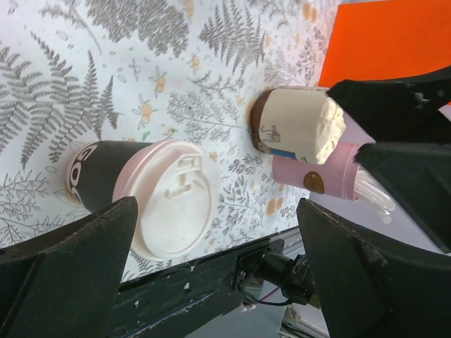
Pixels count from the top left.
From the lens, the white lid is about 0.193 m away.
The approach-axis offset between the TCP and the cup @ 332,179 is 0.218 m.
